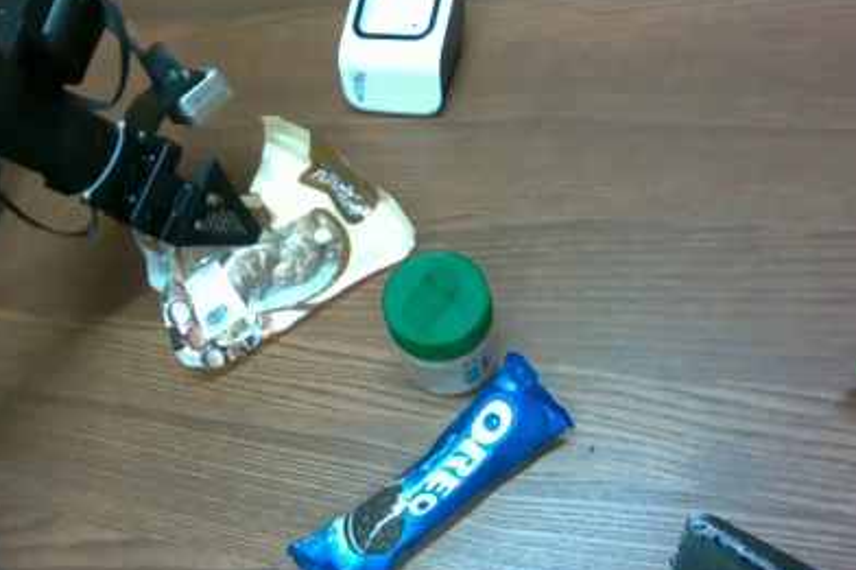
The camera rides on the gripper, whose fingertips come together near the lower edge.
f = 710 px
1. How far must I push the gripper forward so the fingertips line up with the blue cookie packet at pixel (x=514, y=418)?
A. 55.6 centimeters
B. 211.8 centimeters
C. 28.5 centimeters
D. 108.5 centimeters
C
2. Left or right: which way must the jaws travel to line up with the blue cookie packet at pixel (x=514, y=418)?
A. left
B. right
B
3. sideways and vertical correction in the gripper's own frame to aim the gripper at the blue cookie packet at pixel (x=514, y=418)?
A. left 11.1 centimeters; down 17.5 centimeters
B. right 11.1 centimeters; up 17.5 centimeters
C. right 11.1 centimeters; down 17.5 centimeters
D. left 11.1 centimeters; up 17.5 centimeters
C
